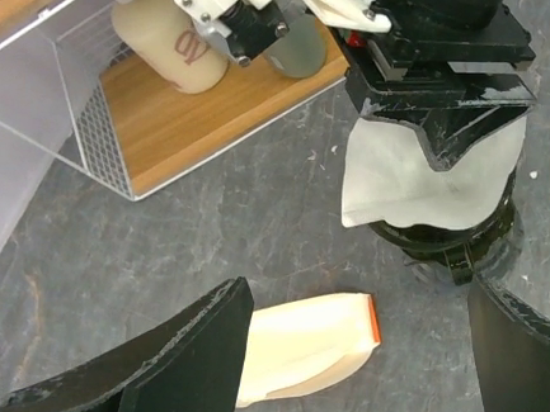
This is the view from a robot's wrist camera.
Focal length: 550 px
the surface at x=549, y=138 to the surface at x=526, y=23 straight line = 135 mm
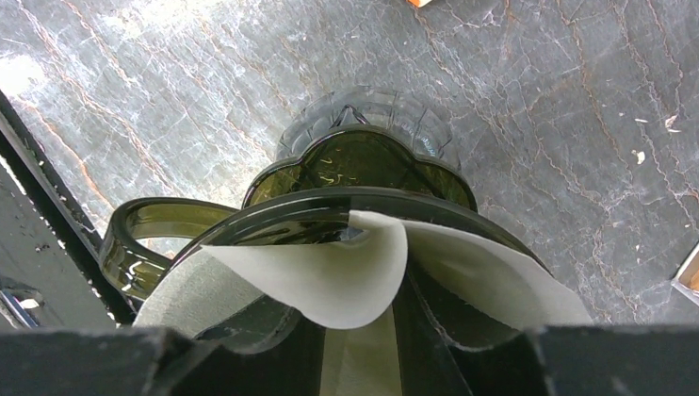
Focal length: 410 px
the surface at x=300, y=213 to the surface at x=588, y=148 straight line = 226 mm
